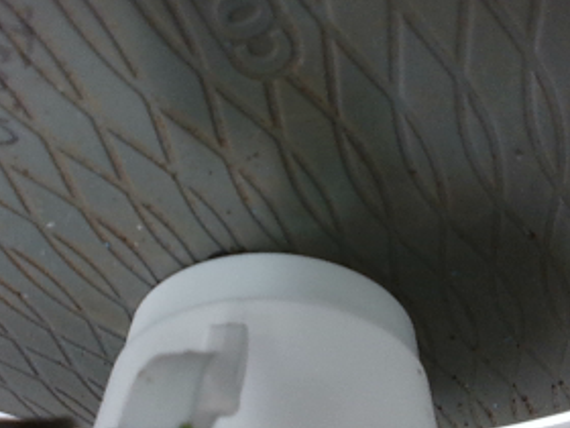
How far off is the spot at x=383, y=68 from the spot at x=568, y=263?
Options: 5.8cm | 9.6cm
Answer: 5.8cm
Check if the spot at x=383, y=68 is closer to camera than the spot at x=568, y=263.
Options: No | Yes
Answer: Yes
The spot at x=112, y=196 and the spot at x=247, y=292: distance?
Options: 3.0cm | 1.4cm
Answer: 3.0cm
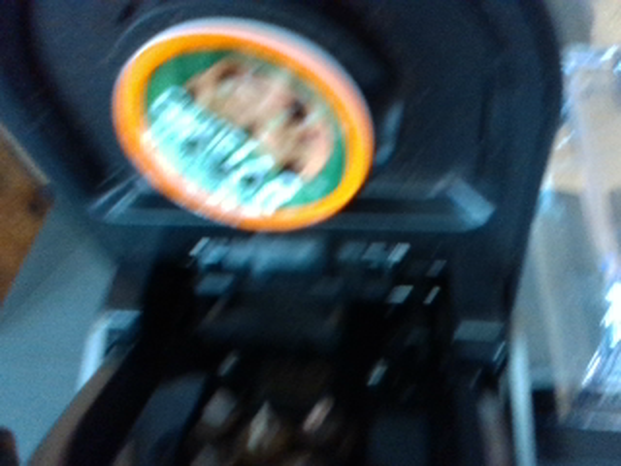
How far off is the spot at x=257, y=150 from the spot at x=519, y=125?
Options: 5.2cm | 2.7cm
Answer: 5.2cm
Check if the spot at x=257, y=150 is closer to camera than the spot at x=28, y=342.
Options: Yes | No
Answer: Yes
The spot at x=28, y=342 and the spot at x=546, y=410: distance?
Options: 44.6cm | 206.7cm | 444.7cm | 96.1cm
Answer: 44.6cm
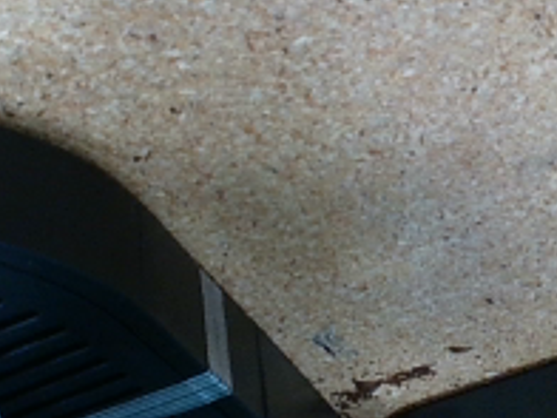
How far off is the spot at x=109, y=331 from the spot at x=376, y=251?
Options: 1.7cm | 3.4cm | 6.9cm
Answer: 6.9cm
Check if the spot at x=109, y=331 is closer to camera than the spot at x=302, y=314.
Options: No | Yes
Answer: Yes
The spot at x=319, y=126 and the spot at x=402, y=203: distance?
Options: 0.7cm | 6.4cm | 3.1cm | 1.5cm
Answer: 3.1cm
